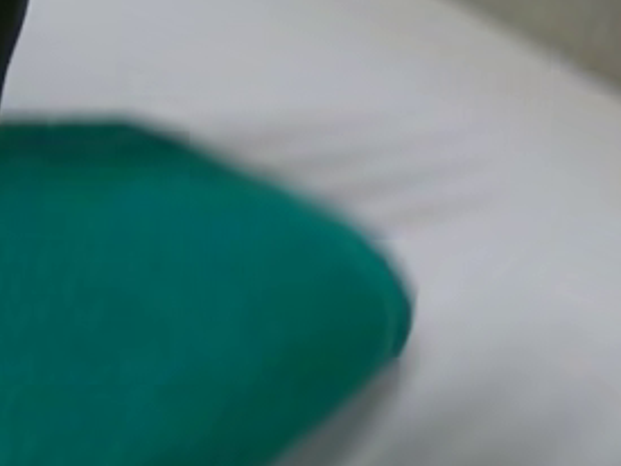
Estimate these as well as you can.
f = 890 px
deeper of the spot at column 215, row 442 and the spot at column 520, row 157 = spot at column 520, row 157
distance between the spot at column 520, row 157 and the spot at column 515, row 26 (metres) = 0.269
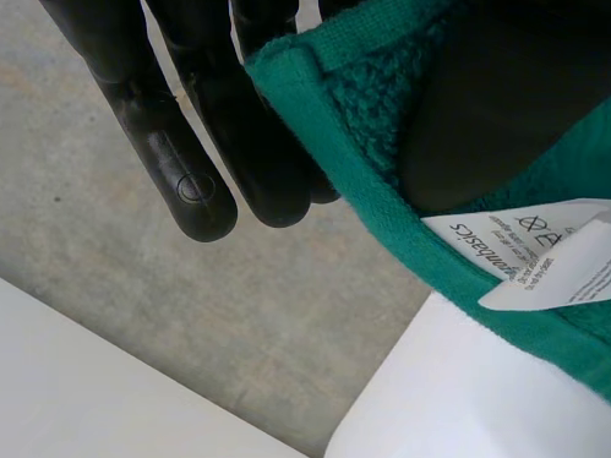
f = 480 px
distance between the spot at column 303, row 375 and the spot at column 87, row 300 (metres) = 0.299
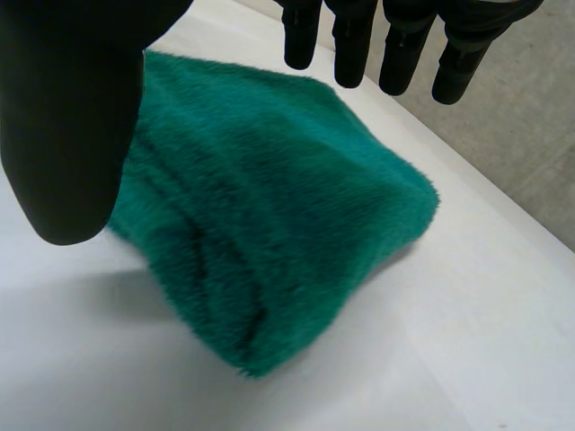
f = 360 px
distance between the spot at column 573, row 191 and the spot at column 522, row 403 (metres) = 0.514
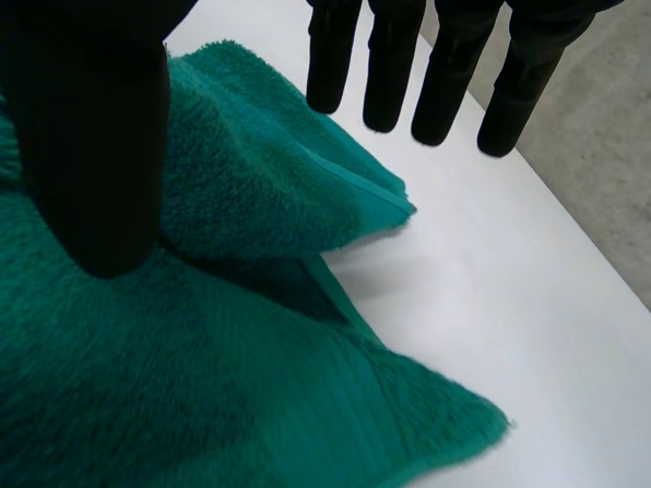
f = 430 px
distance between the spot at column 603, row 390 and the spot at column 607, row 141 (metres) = 0.359
